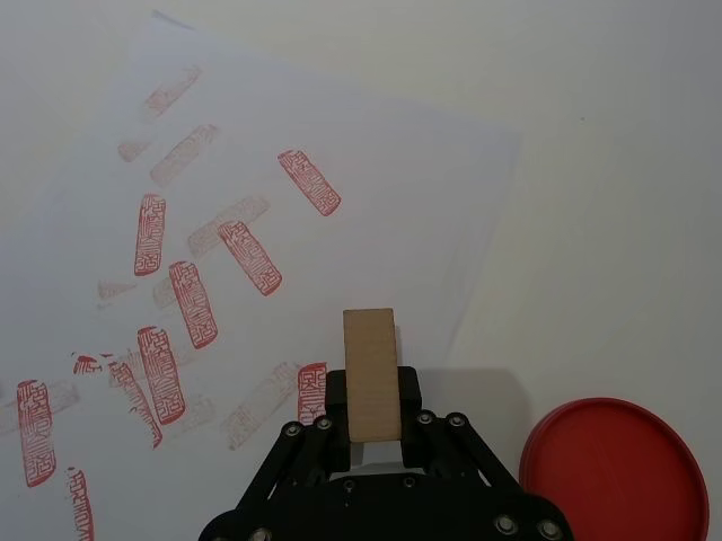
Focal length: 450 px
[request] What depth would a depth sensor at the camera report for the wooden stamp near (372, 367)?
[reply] 0.154 meters.
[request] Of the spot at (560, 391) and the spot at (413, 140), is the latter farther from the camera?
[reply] Yes.
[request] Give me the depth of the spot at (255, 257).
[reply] 0.198 meters.
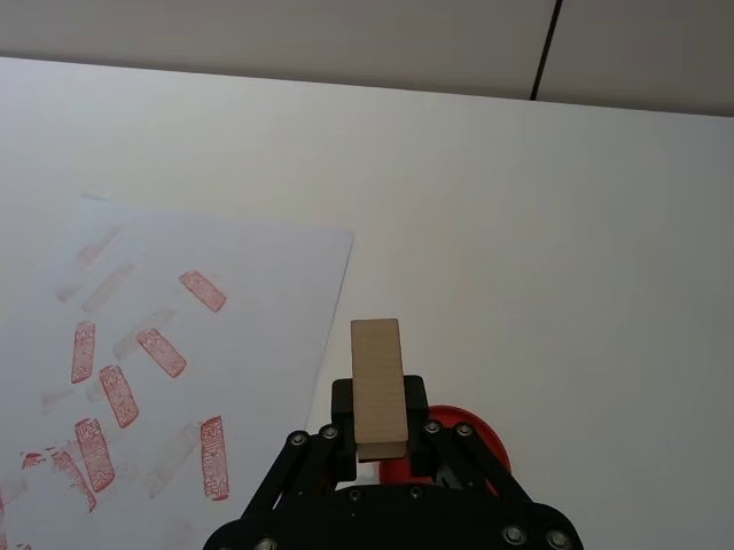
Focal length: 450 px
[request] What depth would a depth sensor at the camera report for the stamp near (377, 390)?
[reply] 0.158 meters.
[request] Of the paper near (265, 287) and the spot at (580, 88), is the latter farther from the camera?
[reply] Yes.
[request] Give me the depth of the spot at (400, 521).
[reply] 0.110 meters.
